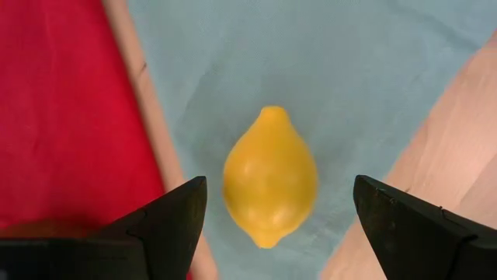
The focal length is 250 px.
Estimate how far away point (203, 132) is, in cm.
13.4
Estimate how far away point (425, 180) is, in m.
0.134
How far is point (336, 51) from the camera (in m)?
0.124
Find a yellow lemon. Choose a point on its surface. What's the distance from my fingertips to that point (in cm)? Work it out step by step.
Where the fingertips would meet: pixel (274, 187), depth ≈ 11.0 cm
Yellow lemon: pixel (269, 178), depth ≈ 10.2 cm
Forward = object depth − fingertip depth = 10.2 − 11.0 = -0.8 cm
Right of the fingertips ≈ -0.2 cm
Down from the fingertips ≈ -0.5 cm
Straight-line distance = √(forward² + right² + down²) = √((-0.8)² + (-0.2)² + (-0.5)²) = 1.0 cm
